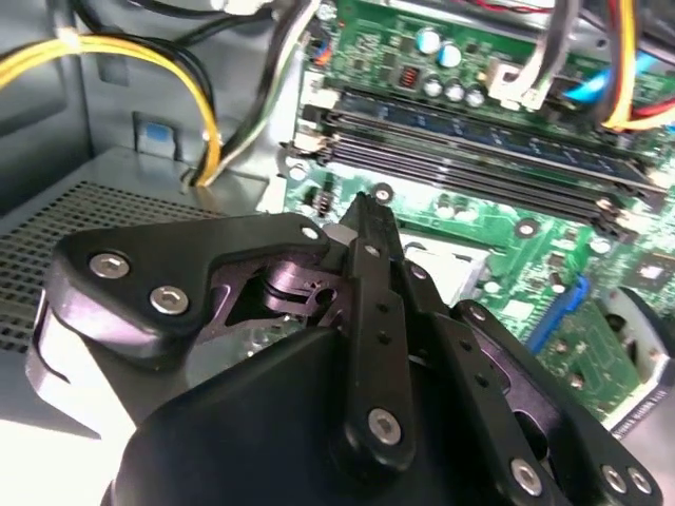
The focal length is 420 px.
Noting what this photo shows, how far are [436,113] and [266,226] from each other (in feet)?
0.33

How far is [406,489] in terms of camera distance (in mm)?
64

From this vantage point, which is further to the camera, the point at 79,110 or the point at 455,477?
the point at 79,110

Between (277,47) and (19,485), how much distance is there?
175 mm

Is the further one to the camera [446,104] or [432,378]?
[446,104]

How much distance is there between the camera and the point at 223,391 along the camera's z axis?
0.07 metres

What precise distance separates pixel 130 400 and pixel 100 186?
0.15 m

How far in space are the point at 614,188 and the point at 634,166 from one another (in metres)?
0.01

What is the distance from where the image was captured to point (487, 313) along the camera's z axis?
0.414 ft

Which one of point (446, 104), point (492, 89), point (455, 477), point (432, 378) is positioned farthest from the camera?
point (446, 104)

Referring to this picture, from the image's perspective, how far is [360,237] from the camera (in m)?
0.13

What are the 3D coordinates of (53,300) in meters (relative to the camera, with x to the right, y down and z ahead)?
(-0.047, 0.009, 0.069)

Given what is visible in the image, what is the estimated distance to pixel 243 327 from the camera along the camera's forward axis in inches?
4.30

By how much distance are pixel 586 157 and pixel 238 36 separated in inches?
6.21

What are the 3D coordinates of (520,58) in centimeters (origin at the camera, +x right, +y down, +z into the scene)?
(7.5, -7.8, 16.9)

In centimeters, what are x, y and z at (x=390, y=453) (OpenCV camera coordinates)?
(0.8, 3.0, 6.0)

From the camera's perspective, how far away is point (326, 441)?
0.216 feet

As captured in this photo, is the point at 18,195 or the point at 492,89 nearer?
the point at 492,89

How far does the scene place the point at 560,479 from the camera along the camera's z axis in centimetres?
8.7

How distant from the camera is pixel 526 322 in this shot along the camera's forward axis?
0.25m

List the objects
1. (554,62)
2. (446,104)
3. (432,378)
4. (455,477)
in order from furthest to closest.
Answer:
(446,104), (554,62), (432,378), (455,477)

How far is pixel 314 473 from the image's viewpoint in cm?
6.0

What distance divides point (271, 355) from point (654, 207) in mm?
202
